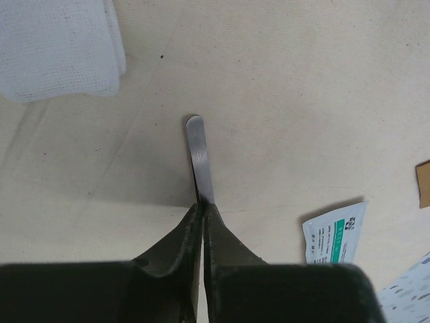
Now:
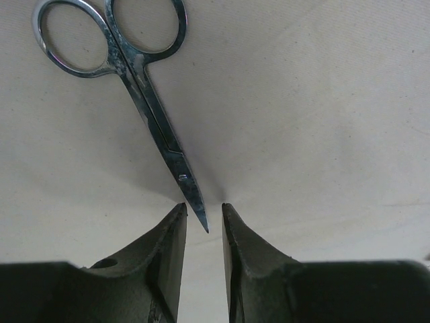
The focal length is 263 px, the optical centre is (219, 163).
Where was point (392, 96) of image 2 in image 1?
[110, 218]
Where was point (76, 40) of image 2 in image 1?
out of view
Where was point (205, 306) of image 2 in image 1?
out of view
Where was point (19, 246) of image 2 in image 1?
out of view
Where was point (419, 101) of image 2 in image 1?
[136, 212]
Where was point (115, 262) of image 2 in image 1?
on the gripper
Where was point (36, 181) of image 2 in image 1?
out of view
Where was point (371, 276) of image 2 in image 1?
on the gripper
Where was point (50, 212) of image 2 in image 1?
out of view
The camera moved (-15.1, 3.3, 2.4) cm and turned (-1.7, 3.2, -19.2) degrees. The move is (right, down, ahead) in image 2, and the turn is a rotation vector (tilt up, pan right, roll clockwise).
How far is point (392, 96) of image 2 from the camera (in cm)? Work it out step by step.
In image 1: (110, 218)
Lens distortion: small
Without the rotation = (110, 218) rotated by (1.7, -3.2, 19.2) degrees = (82, 169)
Parallax in x = 82 − 392 = -310 px
Pixels from centre = 82 − 219 = -137 px
Depth = (focal length × move right − pixels from centre × move ahead) ÷ parallax = (263 × (-15.1) − (-137) × 2.4) ÷ (-310) = (-3971.3 − (-328.8)) ÷ (-310) = -3642.5 ÷ (-310) = 11.8 cm
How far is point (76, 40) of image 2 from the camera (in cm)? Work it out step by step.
In image 1: out of view, so can't triangulate
Depth ≈ 9.4 cm
